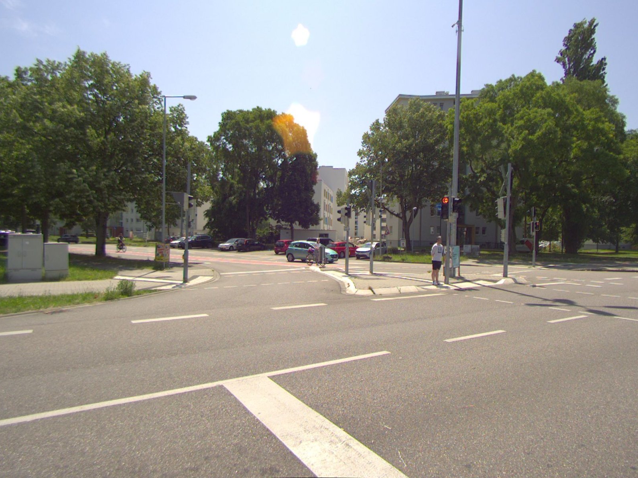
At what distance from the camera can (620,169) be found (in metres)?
32.1

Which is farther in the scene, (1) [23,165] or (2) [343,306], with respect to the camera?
(1) [23,165]

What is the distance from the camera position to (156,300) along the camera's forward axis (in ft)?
31.4

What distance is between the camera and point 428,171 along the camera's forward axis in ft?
144

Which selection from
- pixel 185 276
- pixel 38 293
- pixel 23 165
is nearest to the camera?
pixel 38 293

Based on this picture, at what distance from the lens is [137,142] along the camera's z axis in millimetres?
21846

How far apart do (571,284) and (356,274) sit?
7.59 m

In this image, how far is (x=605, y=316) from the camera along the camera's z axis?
795 centimetres

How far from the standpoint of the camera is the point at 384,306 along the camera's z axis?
896 cm

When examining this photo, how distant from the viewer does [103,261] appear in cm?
2073

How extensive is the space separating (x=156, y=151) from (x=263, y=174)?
1643 inches

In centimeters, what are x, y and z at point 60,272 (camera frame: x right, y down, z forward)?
(-979, 123, 1479)

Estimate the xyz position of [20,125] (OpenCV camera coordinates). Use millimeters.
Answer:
(-15250, -5560, 20022)

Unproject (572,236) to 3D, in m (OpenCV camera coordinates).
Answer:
(35.54, -0.35, 55.24)

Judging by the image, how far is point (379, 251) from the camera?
35.1 metres

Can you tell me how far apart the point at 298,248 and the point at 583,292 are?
18847 mm

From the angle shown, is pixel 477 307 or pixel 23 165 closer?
pixel 477 307

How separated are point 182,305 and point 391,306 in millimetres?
4797

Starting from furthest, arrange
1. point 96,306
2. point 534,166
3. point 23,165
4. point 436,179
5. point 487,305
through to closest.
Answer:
point 436,179, point 534,166, point 23,165, point 487,305, point 96,306

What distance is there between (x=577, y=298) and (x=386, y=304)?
531 cm

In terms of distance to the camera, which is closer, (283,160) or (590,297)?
(590,297)

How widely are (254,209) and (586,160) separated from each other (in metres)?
43.5

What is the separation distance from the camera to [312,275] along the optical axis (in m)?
16.6
